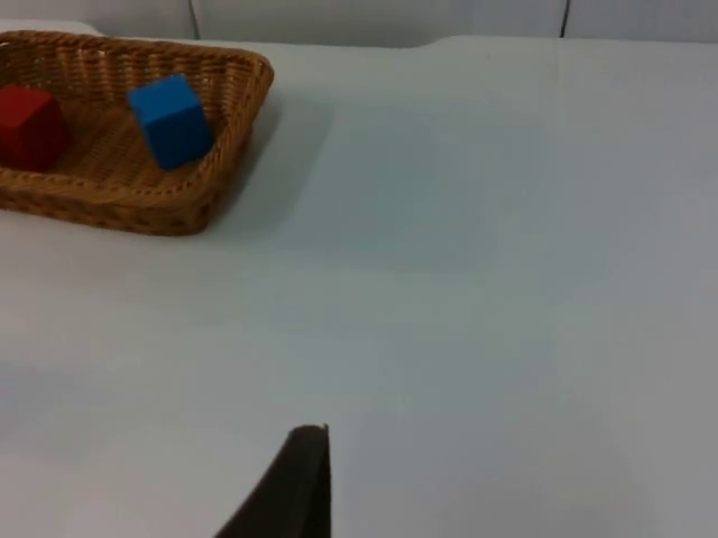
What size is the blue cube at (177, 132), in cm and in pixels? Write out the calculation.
Actual size ~ 6.9 cm
Edge pixels: (156, 82), (190, 160)
Size in pixels = sqrt((190 - 156)**2 + (160 - 82)**2) = 85 px
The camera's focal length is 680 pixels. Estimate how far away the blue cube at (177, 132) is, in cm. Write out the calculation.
Distance = focal length * actual size / size in pixels = 680 * 6.9 / 85 = 55.2 cm
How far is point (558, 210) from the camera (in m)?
0.552
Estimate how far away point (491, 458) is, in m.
0.416
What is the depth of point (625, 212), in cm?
54.7
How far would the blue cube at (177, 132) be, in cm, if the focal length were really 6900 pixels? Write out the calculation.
Distance = focal length * actual size / size in pixels = 6900 * 6.9 / 85 = 560.1 cm
